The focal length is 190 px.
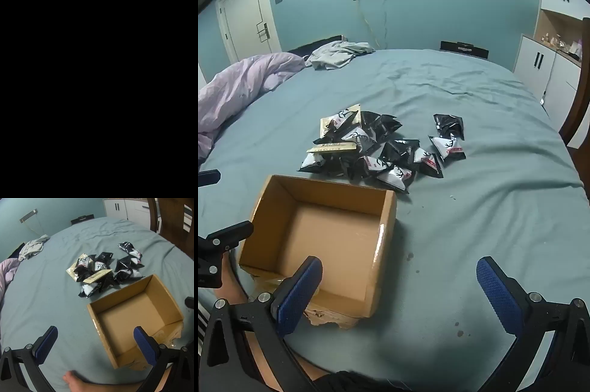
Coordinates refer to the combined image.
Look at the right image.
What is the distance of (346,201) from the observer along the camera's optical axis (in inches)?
9.65

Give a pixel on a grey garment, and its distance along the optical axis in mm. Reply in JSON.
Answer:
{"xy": [339, 54], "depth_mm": 627}

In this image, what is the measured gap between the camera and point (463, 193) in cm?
27.3

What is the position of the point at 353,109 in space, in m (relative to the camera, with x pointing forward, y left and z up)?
(0.348, 0.083, 0.179)

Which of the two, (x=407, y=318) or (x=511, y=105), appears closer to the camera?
(x=407, y=318)

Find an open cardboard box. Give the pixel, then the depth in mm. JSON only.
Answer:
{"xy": [320, 238], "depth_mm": 250}

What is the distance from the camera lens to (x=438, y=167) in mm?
294

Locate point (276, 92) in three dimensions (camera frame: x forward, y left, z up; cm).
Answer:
(55.7, 47.5, 42.3)

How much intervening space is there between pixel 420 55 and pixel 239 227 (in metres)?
0.884

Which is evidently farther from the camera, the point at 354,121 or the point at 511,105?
the point at 511,105

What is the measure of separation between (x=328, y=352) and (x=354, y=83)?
649 millimetres

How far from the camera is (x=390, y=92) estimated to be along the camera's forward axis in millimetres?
436

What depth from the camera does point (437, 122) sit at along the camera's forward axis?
34.3 cm

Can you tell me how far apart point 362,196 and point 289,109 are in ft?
1.461

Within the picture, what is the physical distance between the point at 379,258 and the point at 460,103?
0.421m

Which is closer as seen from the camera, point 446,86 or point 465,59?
point 446,86

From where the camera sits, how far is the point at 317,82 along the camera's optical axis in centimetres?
54.4

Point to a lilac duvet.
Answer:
(218,99)

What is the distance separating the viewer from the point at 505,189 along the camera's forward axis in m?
0.270

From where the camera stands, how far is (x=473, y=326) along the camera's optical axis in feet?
0.572
